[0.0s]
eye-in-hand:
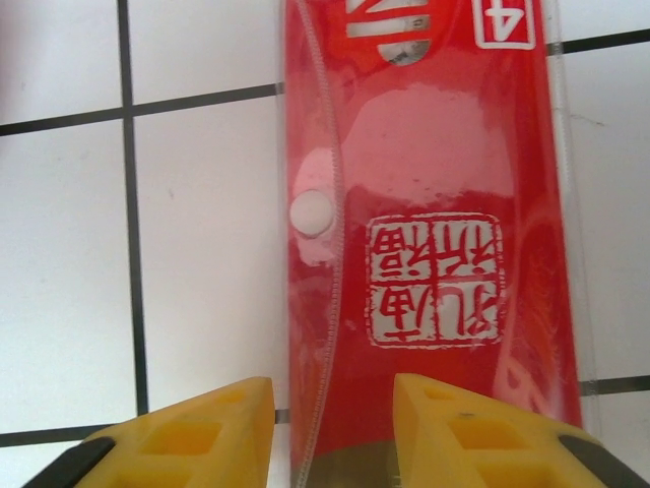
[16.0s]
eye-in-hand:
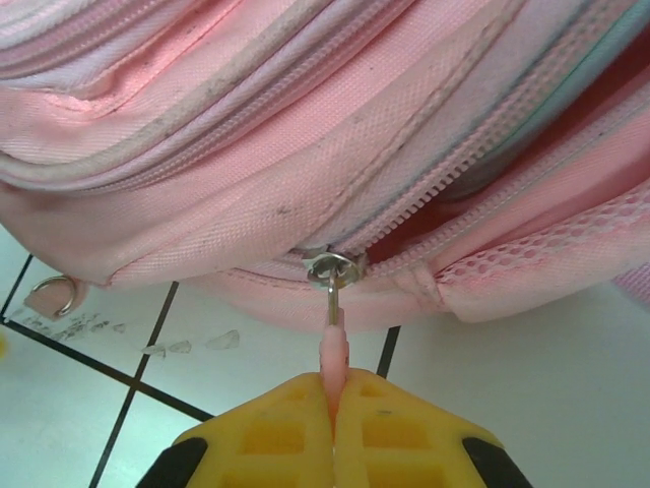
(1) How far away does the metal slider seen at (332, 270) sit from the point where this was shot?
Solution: 95mm
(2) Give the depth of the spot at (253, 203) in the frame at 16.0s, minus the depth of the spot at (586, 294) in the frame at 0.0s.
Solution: -28mm
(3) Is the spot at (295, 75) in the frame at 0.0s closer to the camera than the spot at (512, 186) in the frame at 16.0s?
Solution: no
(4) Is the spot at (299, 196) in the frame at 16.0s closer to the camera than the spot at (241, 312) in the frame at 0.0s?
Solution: yes
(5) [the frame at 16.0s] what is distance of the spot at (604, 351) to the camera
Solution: 122mm
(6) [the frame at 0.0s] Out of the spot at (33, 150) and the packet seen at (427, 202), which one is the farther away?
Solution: the spot at (33, 150)
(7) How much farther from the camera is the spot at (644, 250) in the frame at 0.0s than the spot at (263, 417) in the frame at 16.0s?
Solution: 42mm
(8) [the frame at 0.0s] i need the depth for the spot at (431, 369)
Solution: 101mm
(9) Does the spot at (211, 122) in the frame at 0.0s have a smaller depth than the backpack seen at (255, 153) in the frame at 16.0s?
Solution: no
